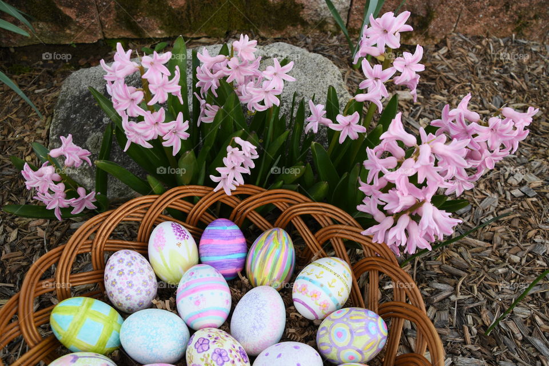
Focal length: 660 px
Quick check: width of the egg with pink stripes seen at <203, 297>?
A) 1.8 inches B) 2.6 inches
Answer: A)
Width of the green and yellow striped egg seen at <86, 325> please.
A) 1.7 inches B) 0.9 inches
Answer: A)
